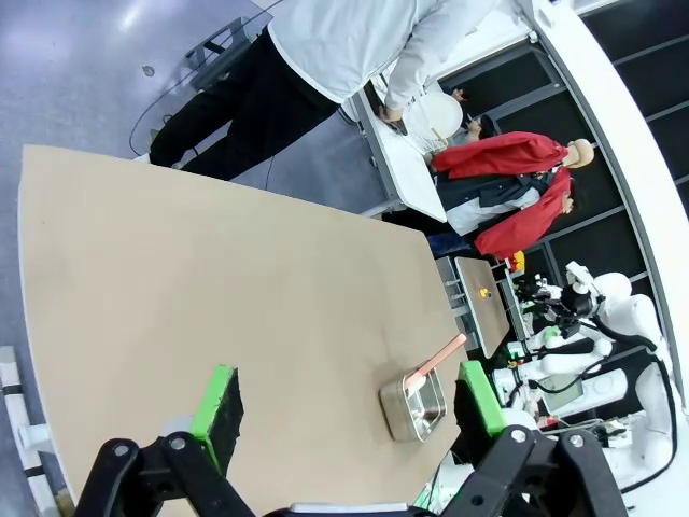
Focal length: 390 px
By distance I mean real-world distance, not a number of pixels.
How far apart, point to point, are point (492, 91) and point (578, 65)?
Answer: 1.16 meters.
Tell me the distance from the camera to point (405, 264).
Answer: 1.01 meters.
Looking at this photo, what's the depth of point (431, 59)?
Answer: 0.87 meters.
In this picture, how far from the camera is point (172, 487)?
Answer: 0.09 meters.
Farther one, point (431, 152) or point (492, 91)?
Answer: Point (492, 91).
